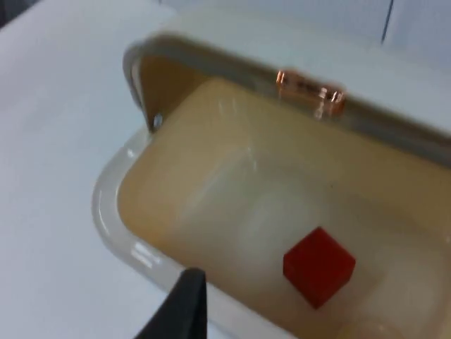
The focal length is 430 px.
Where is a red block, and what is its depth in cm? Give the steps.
Location: (318, 266)
Edges: (297, 243), (339, 288)
Apparent span = √((339 - 297)² + (288 - 243)²) = 62 px
Real span ≈ 5.9 cm
Depth = focal length × real span / apparent span = 430 × 5.9 / 62 = 40.9 cm
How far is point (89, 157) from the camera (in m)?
0.572
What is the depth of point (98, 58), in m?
0.684
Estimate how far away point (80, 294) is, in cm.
46.6
